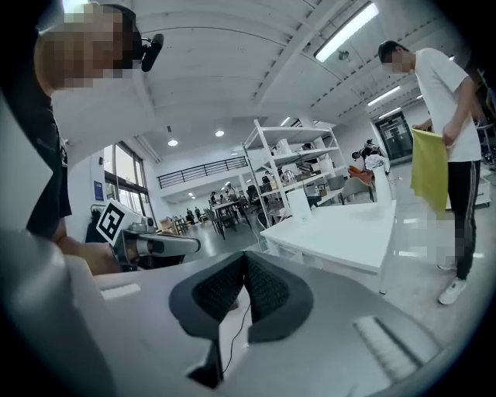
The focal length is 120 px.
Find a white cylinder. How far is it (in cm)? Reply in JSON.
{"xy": [297, 198], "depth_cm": 76.1}
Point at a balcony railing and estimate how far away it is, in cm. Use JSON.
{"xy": [180, 177], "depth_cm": 572.0}
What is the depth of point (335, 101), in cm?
242.3
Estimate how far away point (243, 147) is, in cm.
193.8
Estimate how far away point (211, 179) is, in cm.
597.3
